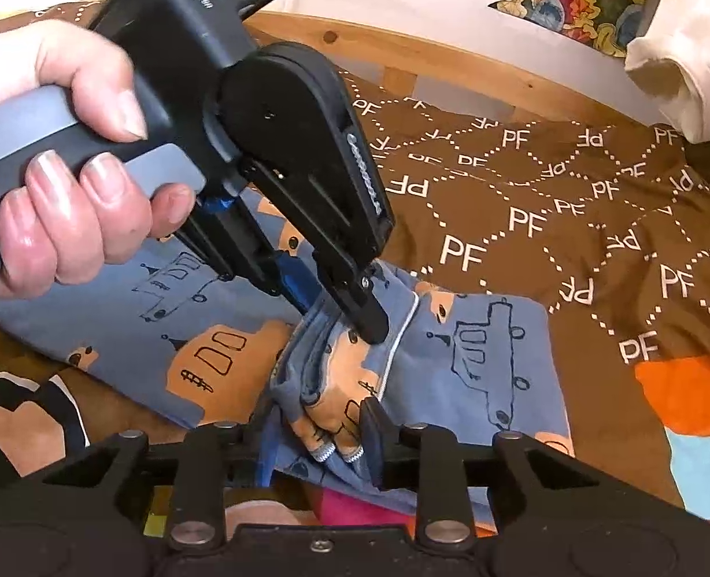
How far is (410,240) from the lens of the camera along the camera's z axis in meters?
0.314

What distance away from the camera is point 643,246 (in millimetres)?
297

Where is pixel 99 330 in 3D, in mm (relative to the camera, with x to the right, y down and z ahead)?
(-128, 21, 189)

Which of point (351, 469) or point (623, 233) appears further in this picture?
point (623, 233)

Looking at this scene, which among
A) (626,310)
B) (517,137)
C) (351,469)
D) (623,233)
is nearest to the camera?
(351,469)

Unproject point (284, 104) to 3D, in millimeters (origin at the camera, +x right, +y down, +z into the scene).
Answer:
(-22, -61, 132)

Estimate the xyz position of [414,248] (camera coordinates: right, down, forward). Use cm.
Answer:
(4.3, -2.8, 30.9)

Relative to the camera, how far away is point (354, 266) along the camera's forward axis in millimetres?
177

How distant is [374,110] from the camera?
19.92 inches

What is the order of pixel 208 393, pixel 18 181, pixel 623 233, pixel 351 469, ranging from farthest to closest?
pixel 623 233 > pixel 208 393 > pixel 351 469 > pixel 18 181

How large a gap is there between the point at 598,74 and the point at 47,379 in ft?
2.443

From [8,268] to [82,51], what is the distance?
0.240ft

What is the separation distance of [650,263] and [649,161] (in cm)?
18.8

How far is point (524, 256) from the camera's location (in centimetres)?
31.9

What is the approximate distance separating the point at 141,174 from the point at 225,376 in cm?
9.5

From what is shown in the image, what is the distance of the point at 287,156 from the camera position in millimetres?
148

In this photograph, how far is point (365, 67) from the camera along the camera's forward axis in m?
0.554

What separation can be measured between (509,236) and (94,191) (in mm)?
293

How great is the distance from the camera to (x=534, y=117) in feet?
1.738

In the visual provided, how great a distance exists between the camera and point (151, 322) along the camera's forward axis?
0.202 meters

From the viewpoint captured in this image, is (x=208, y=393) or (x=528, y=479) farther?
(x=208, y=393)

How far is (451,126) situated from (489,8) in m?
0.229

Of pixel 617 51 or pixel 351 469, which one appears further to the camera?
pixel 617 51
